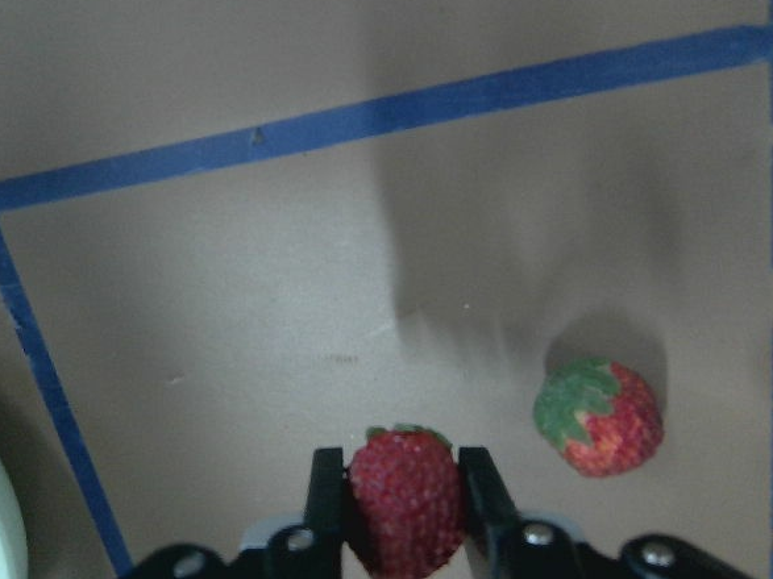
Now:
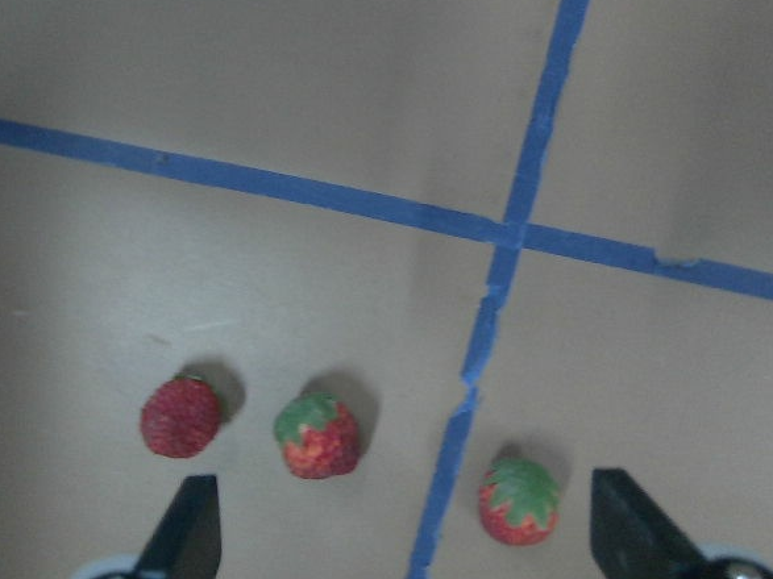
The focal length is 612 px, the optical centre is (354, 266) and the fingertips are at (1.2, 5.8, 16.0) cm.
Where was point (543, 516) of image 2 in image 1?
out of view
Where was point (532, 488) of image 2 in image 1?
out of view
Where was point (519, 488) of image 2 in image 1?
out of view
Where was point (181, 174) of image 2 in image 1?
[287, 146]
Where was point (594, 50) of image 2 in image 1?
out of view
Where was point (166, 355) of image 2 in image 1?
[359, 373]
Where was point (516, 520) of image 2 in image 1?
out of view
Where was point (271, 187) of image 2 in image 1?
[410, 114]
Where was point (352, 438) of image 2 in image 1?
[652, 407]
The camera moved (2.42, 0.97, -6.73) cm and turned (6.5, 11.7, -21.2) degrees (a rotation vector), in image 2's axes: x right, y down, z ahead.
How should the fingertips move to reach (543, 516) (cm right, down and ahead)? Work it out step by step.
In image 1: out of view, so can't triangulate
Depth by eye ~ 22.4 cm
Right of the camera = (x - centre x) * depth / focal length = (543 - 354) * 22.4 / 612 = 6.9 cm
Down from the camera = (y - centre y) * depth / focal length = (516 - 266) * 22.4 / 612 = 9.2 cm
From the fingertips = (right, down, depth) - fingertips = (6.9, 9.2, 22.4) - (1.2, 5.8, 16.0) = (5.7, 3.4, 6.4) cm
Between the fingers? no
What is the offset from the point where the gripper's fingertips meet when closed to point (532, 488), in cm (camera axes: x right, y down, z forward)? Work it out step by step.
In image 1: out of view, so can't triangulate
Depth by eye ~ 22.8 cm
Right of the camera = (x - centre x) * depth / focal length = (532 - 354) * 22.8 / 612 = 6.6 cm
Down from the camera = (y - centre y) * depth / focal length = (488 - 266) * 22.8 / 612 = 8.3 cm
From the fingertips = (right, down, depth) - fingertips = (6.6, 8.3, 22.8) - (1.2, 5.8, 16.0) = (5.4, 2.5, 6.8) cm
Between the fingers? no
